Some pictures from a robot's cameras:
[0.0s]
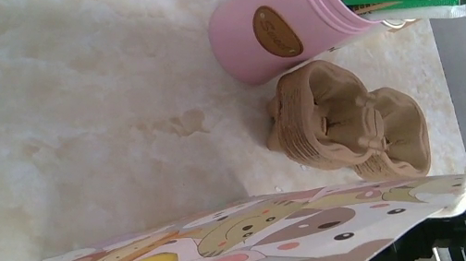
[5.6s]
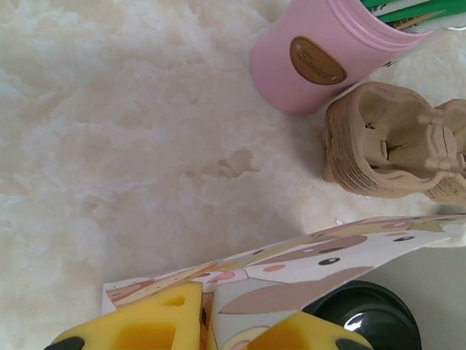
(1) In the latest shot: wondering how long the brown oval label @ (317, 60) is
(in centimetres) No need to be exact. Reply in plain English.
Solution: The actual length of the brown oval label @ (317, 60) is close to 6 centimeters.
